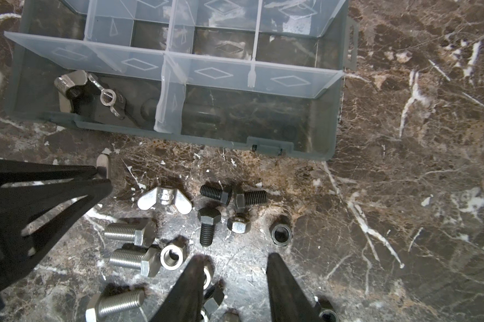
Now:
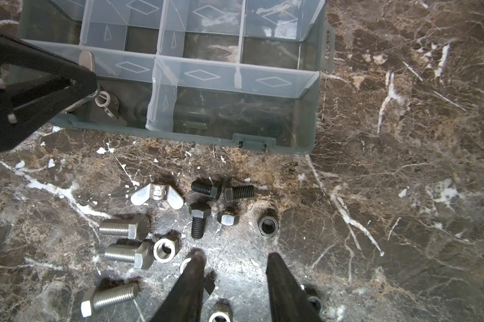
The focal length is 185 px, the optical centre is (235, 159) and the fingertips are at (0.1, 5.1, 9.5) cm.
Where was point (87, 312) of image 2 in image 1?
[92, 319]
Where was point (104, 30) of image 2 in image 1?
[110, 25]
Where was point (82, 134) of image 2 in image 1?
[87, 134]
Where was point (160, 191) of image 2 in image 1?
[168, 195]
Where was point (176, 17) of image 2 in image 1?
[186, 11]
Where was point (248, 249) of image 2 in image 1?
[259, 257]
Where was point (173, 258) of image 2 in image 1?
[181, 265]
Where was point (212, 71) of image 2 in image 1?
[225, 69]
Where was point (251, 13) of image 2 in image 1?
[266, 7]
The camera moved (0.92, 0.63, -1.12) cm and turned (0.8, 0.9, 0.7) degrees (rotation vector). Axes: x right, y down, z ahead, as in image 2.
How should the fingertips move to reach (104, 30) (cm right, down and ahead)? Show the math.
Same point in image 1: (110, 25)
Lens distortion: small
With the camera's turn undone = (110, 25) rotated by (-0.8, -0.9, -0.7) degrees = (105, 29)
Shift in x = 105 - 104 = 1 px, too small to triangulate
Estimated depth ≈ 19.2 cm
Right of the camera ≈ -13.7 cm
Down from the camera ≈ -12.6 cm
From the fingertips = (right, down, depth) - fingertips = (-13.7, -12.6, 19.2) - (0.1, 5.1, 9.5) = (-13.8, -17.7, 9.7) cm
Is that point where the fingertips would close? no
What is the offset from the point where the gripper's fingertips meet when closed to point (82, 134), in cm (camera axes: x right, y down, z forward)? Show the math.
Same point in image 1: (87, 134)
Lens distortion: small
With the camera's turn undone = (87, 134) rotated by (-0.8, -0.9, -0.7) degrees = (82, 138)
Shift in y = 138 - 134 = 4 px, too small to triangulate
Estimated depth ≈ 22.3 cm
Right of the camera ≈ -18.5 cm
Down from the camera ≈ -2.8 cm
From the fingertips = (right, down, depth) - fingertips = (-18.5, -2.8, 22.3) - (0.1, 5.1, 9.5) = (-18.6, -7.9, 12.8) cm
Is that point where the fingertips would close? no
